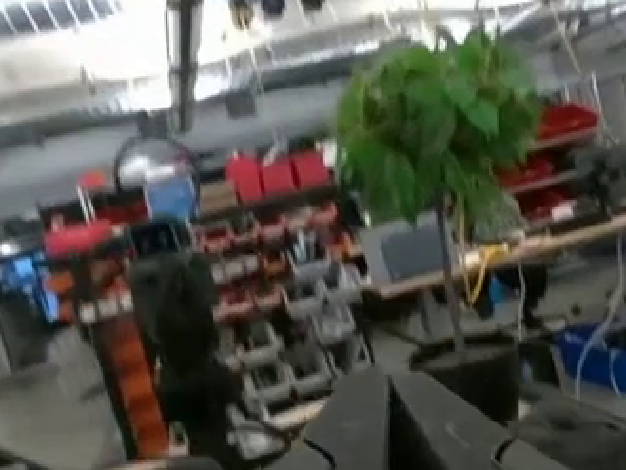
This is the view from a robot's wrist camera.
1. As seen in the photo, which lies farther from the camera: point (489, 52) or point (274, 444)?
point (274, 444)
2. camera to point (569, 42) distance pls
(Unit: metres) Round it. Just the number.
4.8
3. Find the real distance, not the image one, between point (274, 444) and point (234, 113). (Unit: metres) Round it. Just the number.
4.3
4. How far back from the lens is point (276, 231) in metres? Round it. Just the number.
2.5
